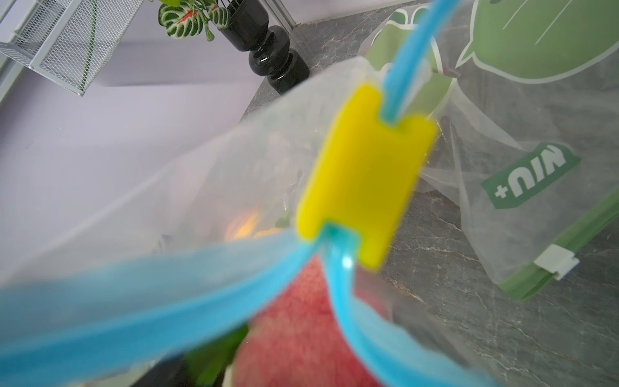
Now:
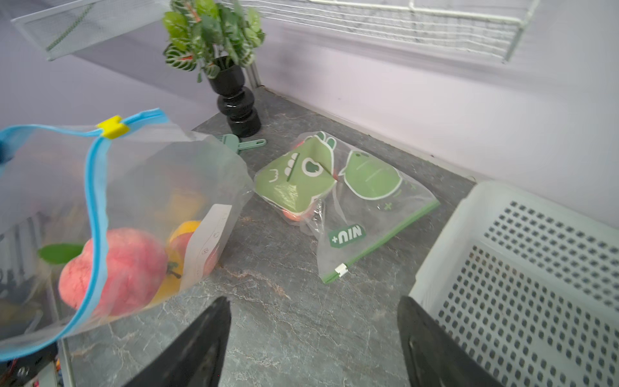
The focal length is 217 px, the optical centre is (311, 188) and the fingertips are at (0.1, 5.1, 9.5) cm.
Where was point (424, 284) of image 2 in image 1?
out of view
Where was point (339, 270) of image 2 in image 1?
[552, 263]
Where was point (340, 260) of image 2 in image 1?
[538, 236]
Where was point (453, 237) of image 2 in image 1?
out of view
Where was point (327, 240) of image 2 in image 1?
[482, 197]
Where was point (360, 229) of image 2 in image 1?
[560, 152]
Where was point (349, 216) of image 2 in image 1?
[520, 133]
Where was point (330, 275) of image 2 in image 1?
[520, 275]
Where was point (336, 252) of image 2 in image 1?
[513, 217]
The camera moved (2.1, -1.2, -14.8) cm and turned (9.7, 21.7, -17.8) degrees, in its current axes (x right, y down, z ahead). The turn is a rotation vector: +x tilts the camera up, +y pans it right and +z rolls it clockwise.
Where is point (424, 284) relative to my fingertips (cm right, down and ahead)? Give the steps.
Same point in image 1: out of view, so can't triangulate
Depth by eye ≈ 25.7 cm
Right of the camera ≈ 13.5 cm
Down from the camera ≈ 10.7 cm
Offset = (right, down, depth) − fingertips = (13.5, 10.7, 25.7) − (0.1, 5.1, 9.5) = (13.4, 5.6, 16.2) cm
Between the fingers? no
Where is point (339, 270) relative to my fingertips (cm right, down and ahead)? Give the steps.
Same point in image 1: (552, 263)
Lens distortion: small
Corrected for the turn = (552, 263) rotated by (-9.7, -21.7, 17.8) degrees = (401, 330)
Shift in x = 401 − 339 = 62 px
Pixels from centre = 401 − 311 = 90 px
Depth = (focal length × move right − pixels from centre × move ahead) / shift = (217 × 2.1 − 90 × (-14.8)) / 62 = (455.7 − (-1332)) / 62 = 1787.7 / 62 = 28.8 cm
Right of the camera ≈ 3.8 cm
Down from the camera ≈ 10.2 cm
Offset = (right, down, depth) − fingertips = (3.8, 10.2, 28.8) − (0.1, 5.1, 9.5) = (3.7, 5.1, 19.3) cm
Between the fingers? no
